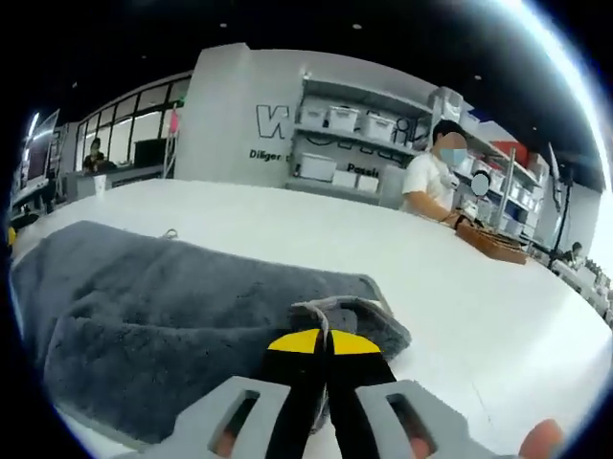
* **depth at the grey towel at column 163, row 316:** 14 centimetres
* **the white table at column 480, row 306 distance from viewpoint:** 25 centimetres
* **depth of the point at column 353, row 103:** 216 centimetres
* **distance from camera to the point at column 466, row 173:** 198 centimetres
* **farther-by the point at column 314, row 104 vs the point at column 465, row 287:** 186 centimetres
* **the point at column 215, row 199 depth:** 60 centimetres
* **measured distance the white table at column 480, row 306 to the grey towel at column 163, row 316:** 44 centimetres
